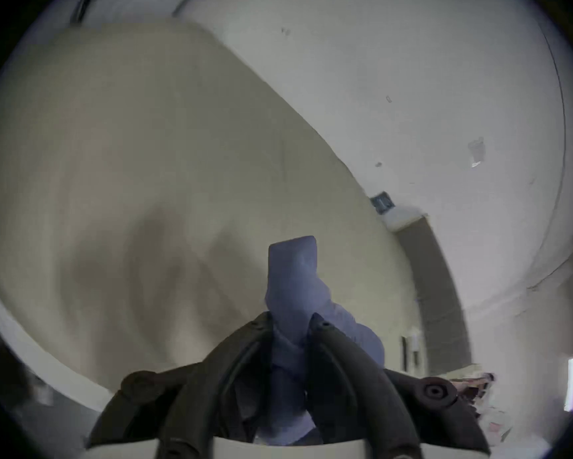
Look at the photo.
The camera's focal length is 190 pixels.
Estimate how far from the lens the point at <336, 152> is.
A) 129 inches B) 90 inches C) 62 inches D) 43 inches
D) 43 inches

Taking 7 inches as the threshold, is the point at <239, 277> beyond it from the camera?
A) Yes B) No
A) Yes

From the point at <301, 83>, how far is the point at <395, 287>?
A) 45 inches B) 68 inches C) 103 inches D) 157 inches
A) 45 inches

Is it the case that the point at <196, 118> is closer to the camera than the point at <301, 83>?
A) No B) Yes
B) Yes

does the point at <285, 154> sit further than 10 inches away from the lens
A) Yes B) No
A) Yes

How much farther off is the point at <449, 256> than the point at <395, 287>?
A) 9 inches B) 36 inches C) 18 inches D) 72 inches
B) 36 inches

